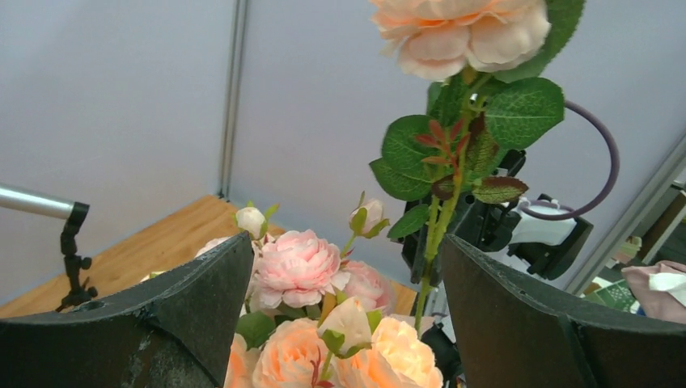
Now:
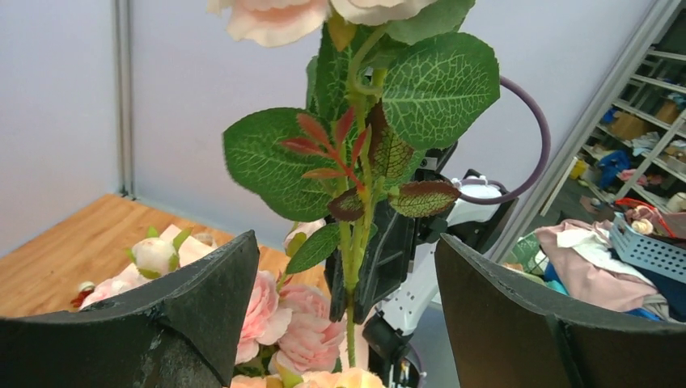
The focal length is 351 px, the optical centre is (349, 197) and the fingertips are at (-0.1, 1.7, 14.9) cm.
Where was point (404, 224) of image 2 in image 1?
[474, 220]
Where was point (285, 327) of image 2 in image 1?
[344, 285]
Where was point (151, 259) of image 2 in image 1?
[248, 222]
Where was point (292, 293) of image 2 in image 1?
[351, 268]
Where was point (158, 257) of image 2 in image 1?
[254, 222]
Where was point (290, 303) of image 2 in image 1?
[349, 271]
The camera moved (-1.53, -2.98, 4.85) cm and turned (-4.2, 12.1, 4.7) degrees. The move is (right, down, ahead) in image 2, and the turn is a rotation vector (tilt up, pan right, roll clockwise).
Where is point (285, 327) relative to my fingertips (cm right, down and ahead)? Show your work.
In image 1: (344, 285)
Lens distortion: small
Corrected for the turn = (344, 285) rotated by (4.2, -12.1, -4.7) degrees = (276, 263)
Parallax in y = 263 - 327 = -64 px
Pixels from centre = 263 - 197 = 66 px
Depth = (focal length * move down - pixels from centre * move ahead) / parallax = (351 * (-2.98) - 66 * 4.85) / (-64) = (-1045.98 - 320.1) / (-64) = -1366.08 / (-64) = 21.3 cm
Right of the camera = (x - centre x) * depth / focal length = (285 - 349) * 21.3 / 351 = -3.9 cm
Down from the camera = (y - centre y) * depth / focal length = (327 - 197) * 21.3 / 351 = 7.9 cm
From the fingertips = (right, down, depth) - fingertips = (-3.9, 7.9, 21.3) - (-0.1, 1.7, 14.9) = (-3.8, 6.2, 6.4) cm
Would the fingertips close on that exact spot? no
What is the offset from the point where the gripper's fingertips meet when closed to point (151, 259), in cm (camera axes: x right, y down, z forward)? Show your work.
In image 1: (248, 222)
Lens distortion: small
Corrected for the turn = (248, 222) rotated by (4.2, -12.1, -4.7) degrees = (163, 209)
Parallax in y = 209 - 259 = -50 px
Pixels from centre = 209 - 197 = 12 px
Depth = (focal length * move down - pixels from centre * move ahead) / parallax = (351 * (-2.98) - 12 * 4.85) / (-50) = (-1045.98 - 58.2) / (-50) = -1104.18 / (-50) = 22.1 cm
Right of the camera = (x - centre x) * depth / focal length = (151 - 349) * 22.1 / 351 = -12.5 cm
Down from the camera = (y - centre y) * depth / focal length = (259 - 197) * 22.1 / 351 = 3.9 cm
From the fingertips = (right, down, depth) - fingertips = (-12.5, 3.9, 22.1) - (-0.1, 1.7, 14.9) = (-12.4, 2.2, 7.2) cm
Would the fingertips close on that exact spot? no
